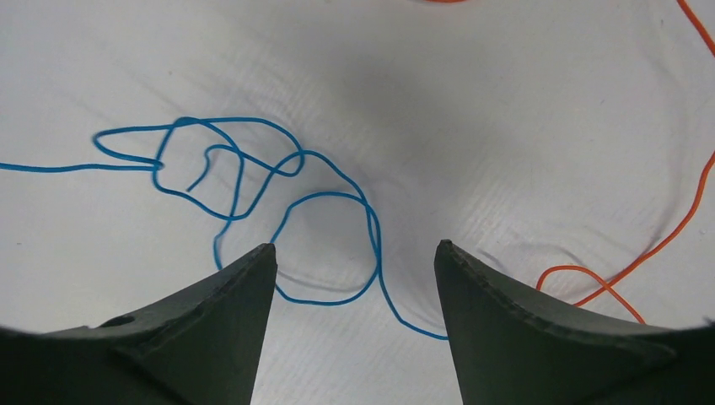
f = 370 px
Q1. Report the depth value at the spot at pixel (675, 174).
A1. 16.2 centimetres

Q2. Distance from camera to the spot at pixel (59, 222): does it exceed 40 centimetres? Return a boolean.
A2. false

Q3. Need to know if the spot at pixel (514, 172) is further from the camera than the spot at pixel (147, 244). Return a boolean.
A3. false

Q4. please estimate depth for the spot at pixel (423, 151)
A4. 17.2 centimetres

